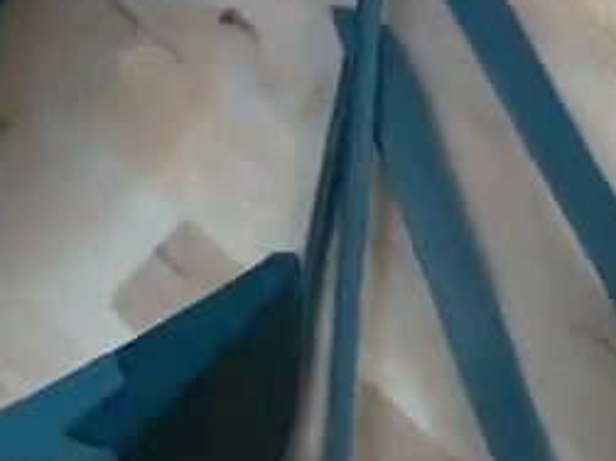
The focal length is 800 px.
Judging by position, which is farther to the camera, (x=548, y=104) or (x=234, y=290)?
(x=548, y=104)

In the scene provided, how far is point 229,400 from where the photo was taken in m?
0.080

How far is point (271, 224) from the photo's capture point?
0.310 metres

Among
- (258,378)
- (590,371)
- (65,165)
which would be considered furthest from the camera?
(65,165)

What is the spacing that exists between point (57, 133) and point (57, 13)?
0.054m

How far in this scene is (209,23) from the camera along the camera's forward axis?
13.09 inches

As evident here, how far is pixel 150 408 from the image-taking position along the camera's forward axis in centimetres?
6.9

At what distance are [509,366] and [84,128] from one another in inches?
7.64

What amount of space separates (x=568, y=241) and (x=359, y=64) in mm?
105

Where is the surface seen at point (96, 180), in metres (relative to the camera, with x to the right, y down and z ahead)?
(-0.082, -0.021, 0.335)

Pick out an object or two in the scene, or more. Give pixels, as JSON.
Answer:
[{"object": "hanger", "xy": [442, 231]}]

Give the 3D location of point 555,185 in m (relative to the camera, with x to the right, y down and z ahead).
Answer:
(0.090, -0.016, 0.279)

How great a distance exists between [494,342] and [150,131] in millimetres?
160

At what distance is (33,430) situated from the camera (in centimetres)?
6.7

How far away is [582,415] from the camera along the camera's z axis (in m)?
0.265

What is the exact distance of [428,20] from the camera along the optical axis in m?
0.305

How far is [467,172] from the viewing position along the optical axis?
29.0 cm

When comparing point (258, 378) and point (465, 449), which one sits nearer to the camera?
point (258, 378)
